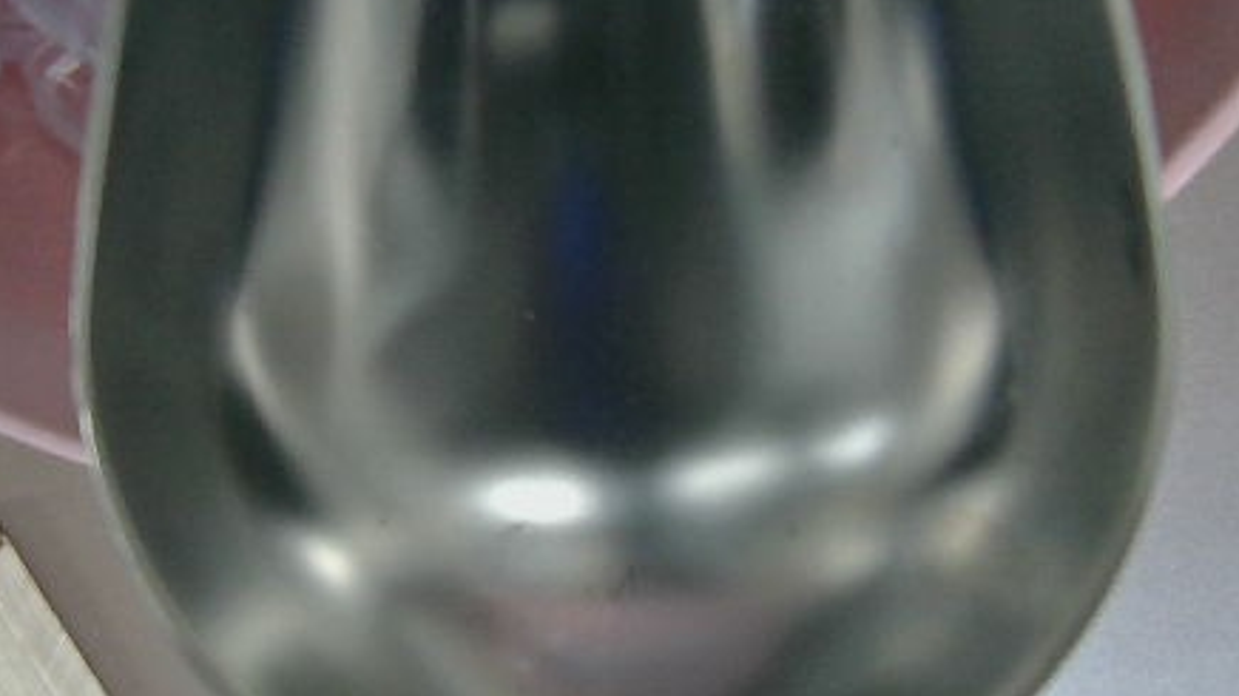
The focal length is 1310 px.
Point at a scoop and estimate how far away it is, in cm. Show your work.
Position in the image: (618, 285)
Edges: (80, 291), (1158, 291)
Size in the image = 1158 - 80 = 1078 px
True size: about 10.8 cm
Depth = focal length * true size / size in the image = 1310 * 10.8 / 1078 = 13.1 cm
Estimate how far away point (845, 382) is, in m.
0.125
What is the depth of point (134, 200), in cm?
12.5
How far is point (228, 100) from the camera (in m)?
0.126
